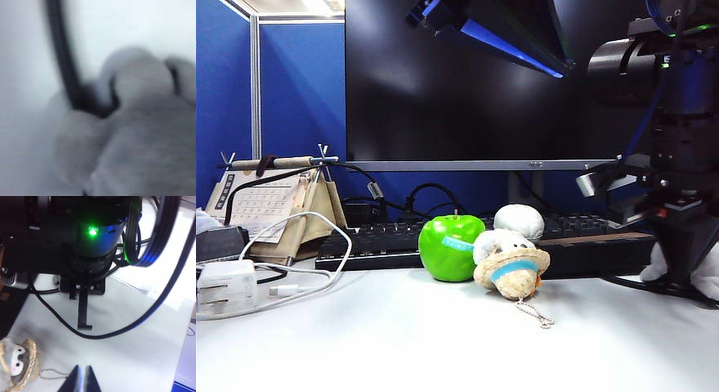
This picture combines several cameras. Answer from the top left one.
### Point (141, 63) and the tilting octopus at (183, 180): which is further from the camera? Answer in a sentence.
Looking at point (141, 63) and the tilting octopus at (183, 180), the one further back is point (141, 63).

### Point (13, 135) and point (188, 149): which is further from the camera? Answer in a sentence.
Looking at point (13, 135) and point (188, 149), the one further back is point (13, 135).

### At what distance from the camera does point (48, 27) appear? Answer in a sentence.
The z-distance from the camera to point (48, 27) is 106 mm.

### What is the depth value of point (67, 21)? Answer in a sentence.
Judging by eye, point (67, 21) is 106 mm from the camera.

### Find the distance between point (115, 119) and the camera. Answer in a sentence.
The z-distance from the camera to point (115, 119) is 93 mm.

